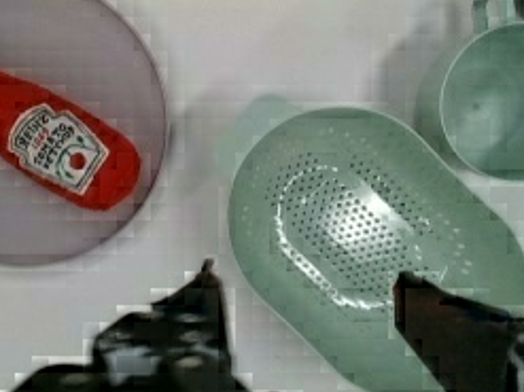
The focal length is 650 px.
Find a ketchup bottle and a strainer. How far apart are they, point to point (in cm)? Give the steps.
Ketchup bottle: at (22, 132), depth ≈ 51.7 cm
Strainer: at (374, 240), depth ≈ 54.5 cm
Gap in the image plane ≈ 29.9 cm
Depth gap = 54.5 − 51.7 = 2.8 cm
Straight-line distance = √(gap in the image plane² + depth gap²) = √(29.9² + 2.8²) = 30.0 cm
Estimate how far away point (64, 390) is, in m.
0.100
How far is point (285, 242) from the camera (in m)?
0.544
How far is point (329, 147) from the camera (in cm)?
53.1
